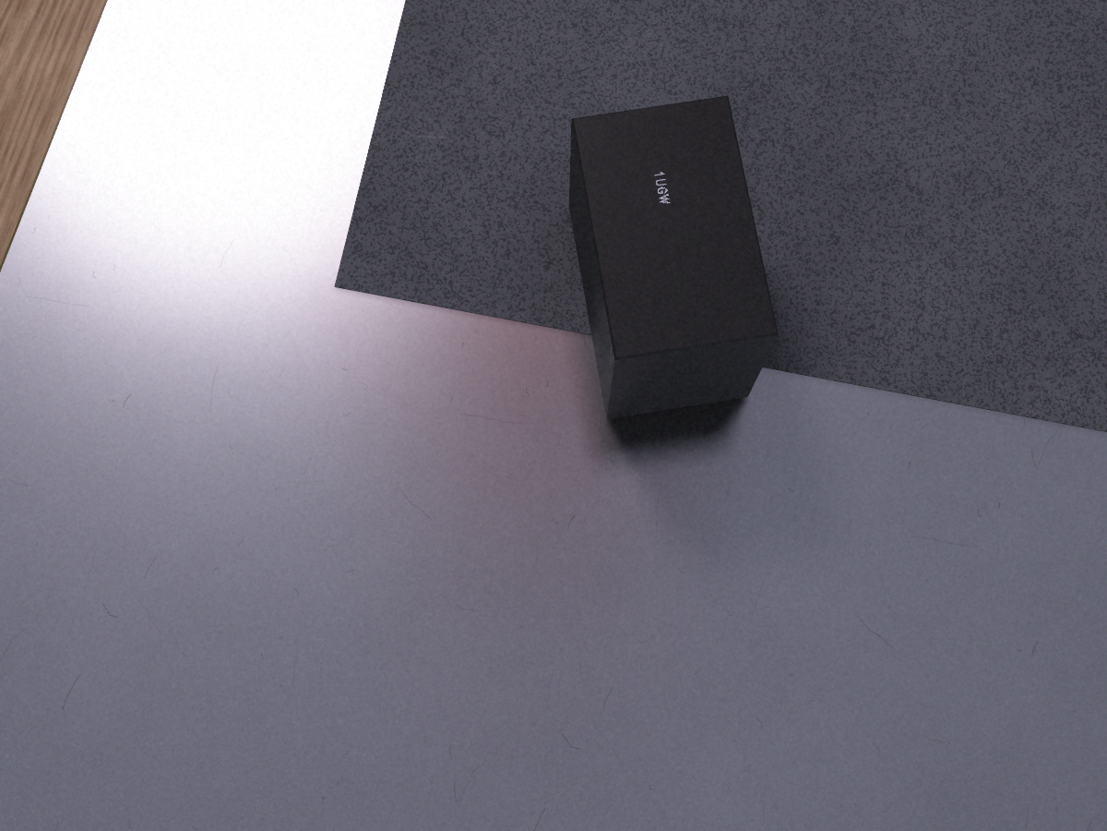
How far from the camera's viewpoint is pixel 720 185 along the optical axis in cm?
54.4

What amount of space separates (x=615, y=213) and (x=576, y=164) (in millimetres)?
34

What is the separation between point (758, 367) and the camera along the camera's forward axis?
568 millimetres

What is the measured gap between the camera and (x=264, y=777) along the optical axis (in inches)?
22.64

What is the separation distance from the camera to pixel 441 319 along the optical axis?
623mm

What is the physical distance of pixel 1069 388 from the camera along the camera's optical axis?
24.19 inches

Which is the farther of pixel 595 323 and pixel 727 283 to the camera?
pixel 595 323

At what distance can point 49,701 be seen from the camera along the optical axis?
1.911ft

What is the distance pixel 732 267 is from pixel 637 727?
0.19m

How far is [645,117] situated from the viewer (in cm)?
55.0

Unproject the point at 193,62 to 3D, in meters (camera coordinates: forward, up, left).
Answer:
(0.653, 0.159, 0.162)

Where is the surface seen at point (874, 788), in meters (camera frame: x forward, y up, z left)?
(0.574, -0.147, -0.127)

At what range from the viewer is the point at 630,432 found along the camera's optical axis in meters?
0.61

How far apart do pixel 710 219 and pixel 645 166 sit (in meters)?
0.03

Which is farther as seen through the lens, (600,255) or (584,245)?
(584,245)

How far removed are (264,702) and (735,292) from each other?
0.25m

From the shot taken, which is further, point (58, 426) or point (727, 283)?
point (58, 426)
